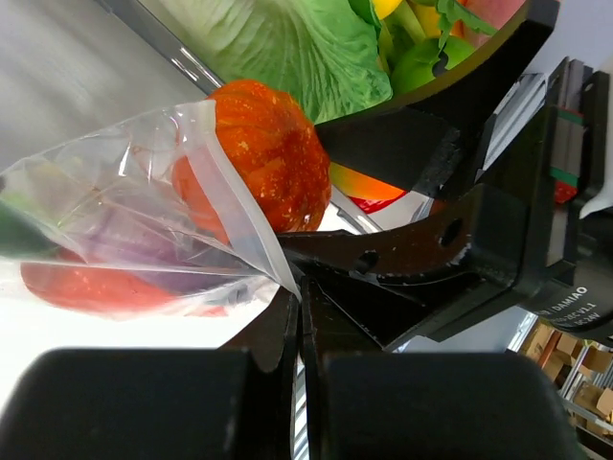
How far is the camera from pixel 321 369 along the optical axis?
3.9 centimetres

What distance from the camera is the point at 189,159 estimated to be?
145mm

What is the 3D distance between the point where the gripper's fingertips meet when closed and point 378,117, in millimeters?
84

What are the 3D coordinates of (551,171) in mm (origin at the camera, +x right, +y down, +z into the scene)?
(59, -15, 90)

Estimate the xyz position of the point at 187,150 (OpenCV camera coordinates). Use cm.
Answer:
(-4.7, -3.2, 14.5)

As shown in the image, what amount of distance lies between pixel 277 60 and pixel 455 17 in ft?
0.651

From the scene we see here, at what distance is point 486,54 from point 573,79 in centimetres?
3.4

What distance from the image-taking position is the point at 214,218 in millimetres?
141

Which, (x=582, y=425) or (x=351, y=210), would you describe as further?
(x=582, y=425)

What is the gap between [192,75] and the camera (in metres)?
0.200

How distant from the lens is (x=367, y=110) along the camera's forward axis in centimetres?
17.9

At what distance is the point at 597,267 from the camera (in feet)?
0.372

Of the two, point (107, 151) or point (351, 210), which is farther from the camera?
point (351, 210)

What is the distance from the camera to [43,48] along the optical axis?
0.220 metres

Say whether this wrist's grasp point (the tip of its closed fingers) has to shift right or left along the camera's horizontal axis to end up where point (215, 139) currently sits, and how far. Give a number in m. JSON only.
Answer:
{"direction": "left", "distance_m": 0.034}

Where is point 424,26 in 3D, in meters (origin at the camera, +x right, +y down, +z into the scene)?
(0.114, -0.203, 0.362)

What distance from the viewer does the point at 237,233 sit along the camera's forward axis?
0.137m

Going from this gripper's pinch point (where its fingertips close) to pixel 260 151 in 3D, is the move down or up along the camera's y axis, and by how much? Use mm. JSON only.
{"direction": "up", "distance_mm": 52}

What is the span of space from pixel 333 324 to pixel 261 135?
0.288 ft

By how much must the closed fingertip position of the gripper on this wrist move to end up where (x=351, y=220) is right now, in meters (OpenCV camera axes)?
(0.036, -0.029, 0.144)

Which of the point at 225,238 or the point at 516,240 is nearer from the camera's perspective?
the point at 516,240

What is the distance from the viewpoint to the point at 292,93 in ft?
0.707

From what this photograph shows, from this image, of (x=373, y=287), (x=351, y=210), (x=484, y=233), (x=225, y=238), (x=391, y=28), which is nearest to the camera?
(x=484, y=233)

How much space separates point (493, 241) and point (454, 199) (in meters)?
0.090

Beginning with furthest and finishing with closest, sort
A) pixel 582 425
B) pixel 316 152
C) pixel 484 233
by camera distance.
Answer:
pixel 582 425 → pixel 316 152 → pixel 484 233

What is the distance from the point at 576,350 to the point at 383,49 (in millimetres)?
3316
